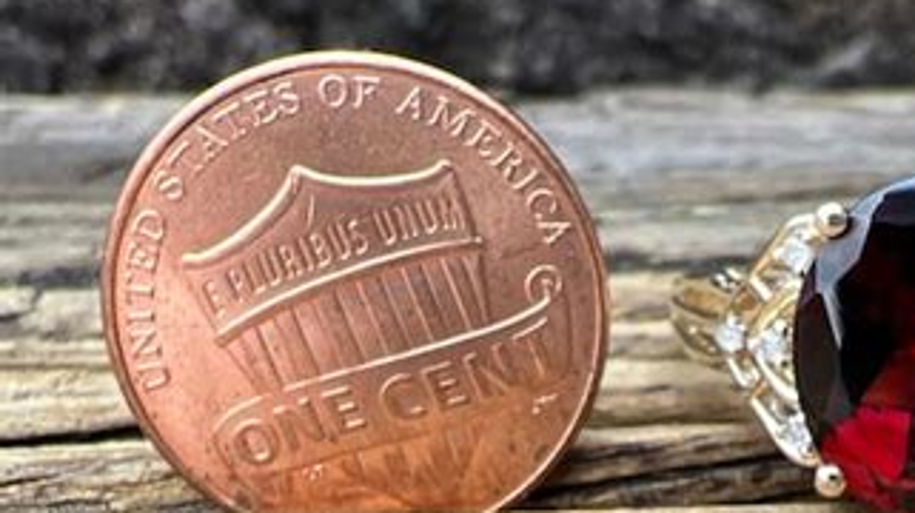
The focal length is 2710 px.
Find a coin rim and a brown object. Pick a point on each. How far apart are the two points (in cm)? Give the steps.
Coin rim: at (300, 66), depth: about 10.1 cm
Brown object: at (354, 294), depth: about 10.2 cm
Gap in the image plane: about 0.9 cm
Depth gap = 10.2 - 10.1 = 0.1 cm
Distance = sqrt(gap in the image plane^2 + depth gap^2) = sqrt(0.9^2 + 0.1^2) = 0.9 cm
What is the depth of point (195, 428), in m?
0.101
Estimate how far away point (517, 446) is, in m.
0.103
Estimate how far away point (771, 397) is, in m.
0.105
